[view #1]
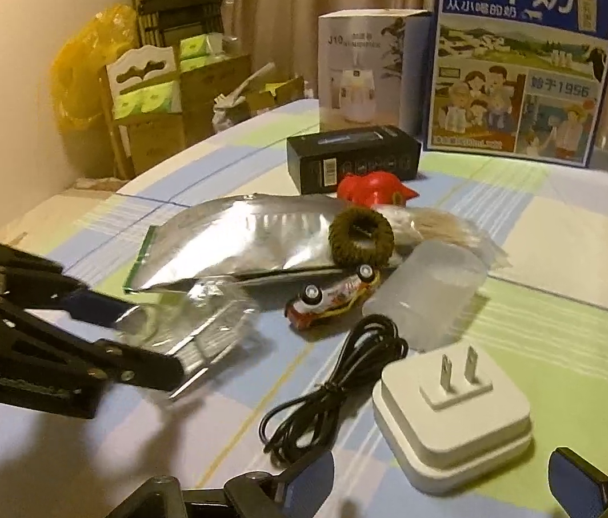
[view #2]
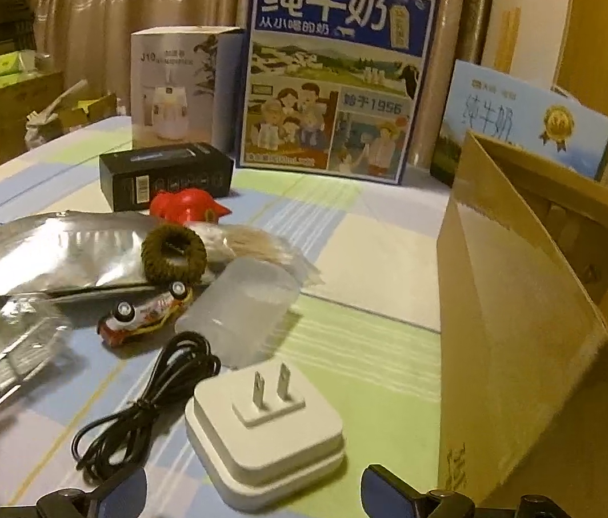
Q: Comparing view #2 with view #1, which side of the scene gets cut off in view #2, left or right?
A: left
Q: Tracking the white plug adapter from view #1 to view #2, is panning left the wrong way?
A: no
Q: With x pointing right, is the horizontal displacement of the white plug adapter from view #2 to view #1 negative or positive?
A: positive
